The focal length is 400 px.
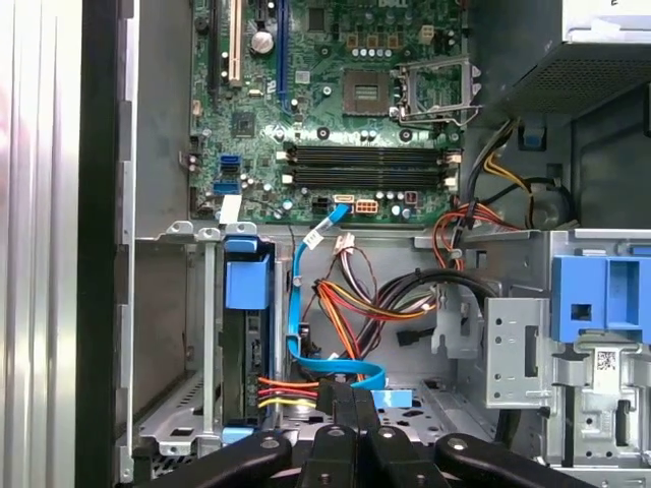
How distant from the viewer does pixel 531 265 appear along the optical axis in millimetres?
236

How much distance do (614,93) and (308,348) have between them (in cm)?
30.7

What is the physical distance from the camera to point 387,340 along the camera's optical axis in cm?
37.8

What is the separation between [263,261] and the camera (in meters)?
0.22

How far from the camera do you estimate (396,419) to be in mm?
300

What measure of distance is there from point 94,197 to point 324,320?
0.741 feet

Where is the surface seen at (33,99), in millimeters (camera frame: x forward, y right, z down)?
(379, -279, -143)

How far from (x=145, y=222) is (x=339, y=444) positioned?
22.7cm

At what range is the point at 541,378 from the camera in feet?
0.71

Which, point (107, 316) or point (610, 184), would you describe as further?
point (610, 184)

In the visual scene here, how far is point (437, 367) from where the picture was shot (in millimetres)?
378

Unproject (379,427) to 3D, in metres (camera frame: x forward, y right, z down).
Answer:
(0.114, 0.015, 0.051)

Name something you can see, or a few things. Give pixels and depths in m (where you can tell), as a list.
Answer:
- blue data cable (296, 297)
- disk (249, 306): 0.222 m

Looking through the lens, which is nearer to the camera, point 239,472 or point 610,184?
point 239,472

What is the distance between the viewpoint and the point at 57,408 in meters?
0.38

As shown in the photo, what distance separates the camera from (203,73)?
0.36 m

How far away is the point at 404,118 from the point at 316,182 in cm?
9.7
